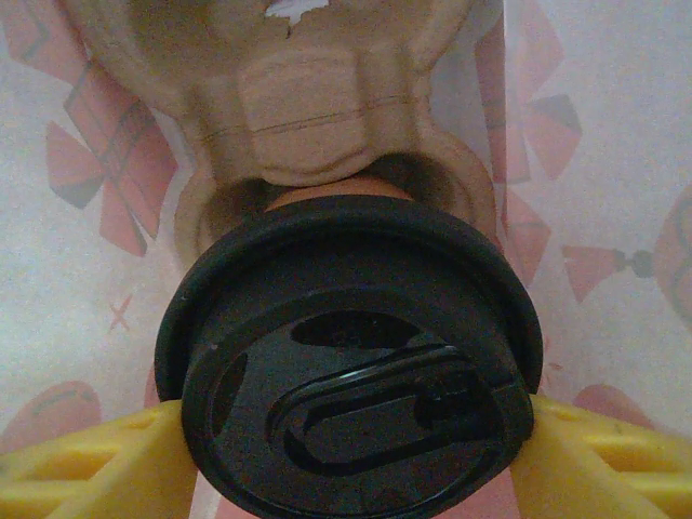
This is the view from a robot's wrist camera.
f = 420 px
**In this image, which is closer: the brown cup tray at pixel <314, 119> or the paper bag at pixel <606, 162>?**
That's the paper bag.

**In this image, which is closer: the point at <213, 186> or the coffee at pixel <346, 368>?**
That's the coffee at pixel <346, 368>.

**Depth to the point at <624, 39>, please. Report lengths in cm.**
It's 7.2 cm away.

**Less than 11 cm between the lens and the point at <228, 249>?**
Yes

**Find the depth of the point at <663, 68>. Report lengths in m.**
It's roughly 0.065 m from the lens.

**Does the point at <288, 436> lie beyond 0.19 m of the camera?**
No

